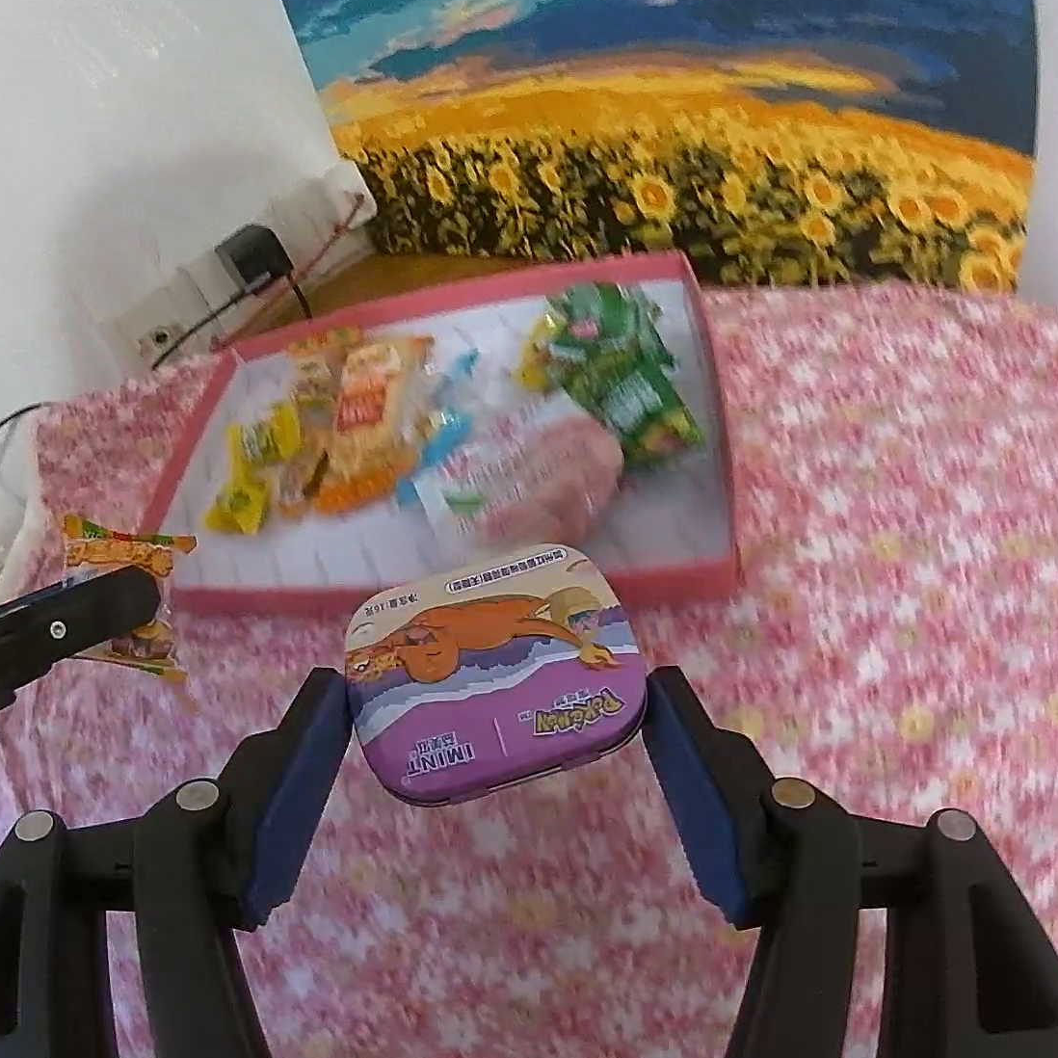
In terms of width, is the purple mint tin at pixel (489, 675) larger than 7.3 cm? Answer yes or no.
No

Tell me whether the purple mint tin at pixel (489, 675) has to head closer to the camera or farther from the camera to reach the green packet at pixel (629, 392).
Farther

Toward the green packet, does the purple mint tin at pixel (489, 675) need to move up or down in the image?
Up

